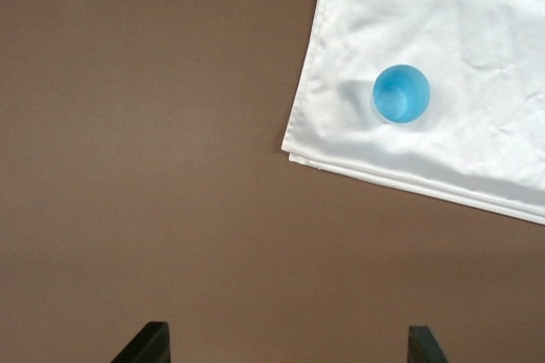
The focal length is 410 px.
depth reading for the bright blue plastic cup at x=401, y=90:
564 millimeters
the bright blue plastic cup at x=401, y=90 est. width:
75 millimeters
